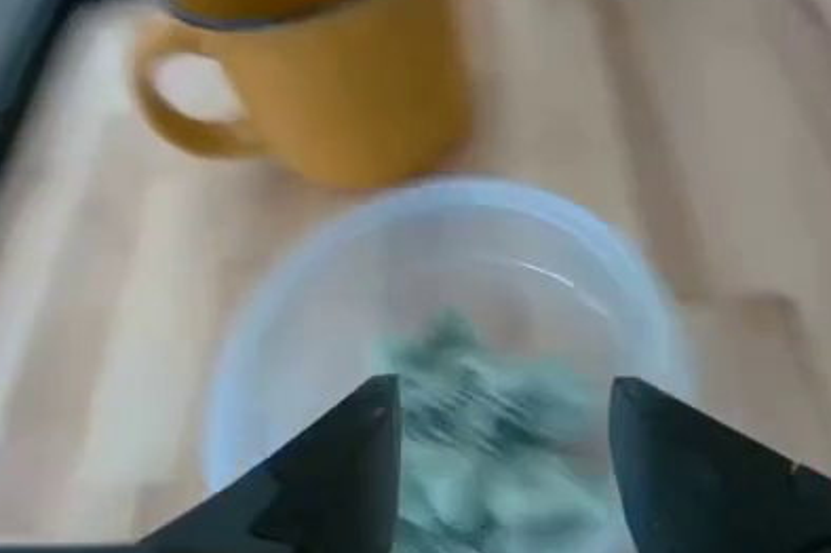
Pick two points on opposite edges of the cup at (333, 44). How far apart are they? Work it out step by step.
Physical size ≈ 12.5 cm
Edges: (138, 44), (458, 44)
Size in pixels = 458 - 138 = 320 px
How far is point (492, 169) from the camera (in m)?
0.288
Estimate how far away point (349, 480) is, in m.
0.071
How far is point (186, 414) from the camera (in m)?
0.256
